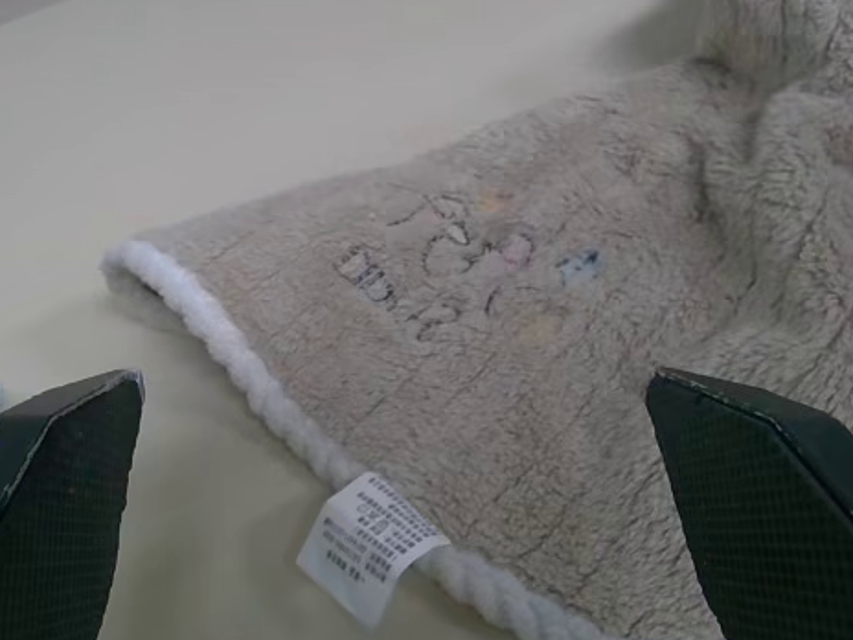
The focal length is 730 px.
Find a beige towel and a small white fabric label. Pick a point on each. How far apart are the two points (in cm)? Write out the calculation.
Beige towel: pixel (451, 320), depth ≈ 17.9 cm
Small white fabric label: pixel (370, 532), depth ≈ 14.9 cm
Difference in the image plane ≈ 4.9 cm
Depth difference = 17.9 - 14.9 = 3.0 cm
Total distance = sqrt(difference in the image plane^2 + depth difference^2) = sqrt(4.9^2 + 3.0^2) = 5.7 cm
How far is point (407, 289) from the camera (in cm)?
18.9
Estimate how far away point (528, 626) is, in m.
0.135
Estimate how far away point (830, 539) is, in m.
0.064
